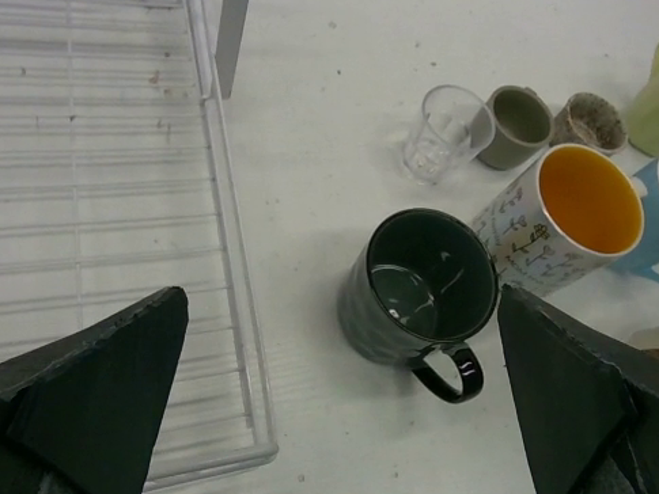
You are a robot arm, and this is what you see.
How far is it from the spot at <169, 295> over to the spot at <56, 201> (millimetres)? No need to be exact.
287
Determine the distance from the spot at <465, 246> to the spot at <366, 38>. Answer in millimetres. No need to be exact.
275
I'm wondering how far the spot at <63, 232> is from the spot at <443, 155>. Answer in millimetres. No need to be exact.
290
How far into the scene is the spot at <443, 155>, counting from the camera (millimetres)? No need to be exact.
431
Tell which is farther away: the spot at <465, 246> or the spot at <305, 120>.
spot at <305, 120>
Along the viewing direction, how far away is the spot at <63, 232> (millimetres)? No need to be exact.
375
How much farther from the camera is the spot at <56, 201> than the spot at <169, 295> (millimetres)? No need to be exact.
241
